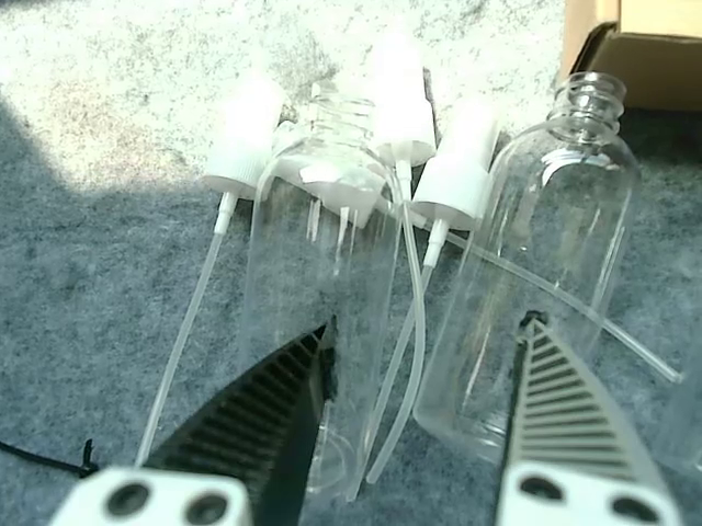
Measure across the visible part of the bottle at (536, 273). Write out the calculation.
Real size ≈ 12.4 cm
Edge pixels: (478, 455), (601, 73)
Size in pixels = √((601 − 478)² + (455 − 73)²) = 401 px
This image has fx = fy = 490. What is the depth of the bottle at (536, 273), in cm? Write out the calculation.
Depth = focal length × real size / size in pixels = 490 × 12.4 / 401 = 15.2 cm
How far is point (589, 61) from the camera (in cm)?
14.5
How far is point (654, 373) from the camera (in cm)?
15.6
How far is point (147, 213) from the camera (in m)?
0.194
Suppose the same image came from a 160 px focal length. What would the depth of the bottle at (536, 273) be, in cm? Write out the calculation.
Depth = focal length × real size / size in pixels = 160 × 12.4 / 401 = 4.9 cm
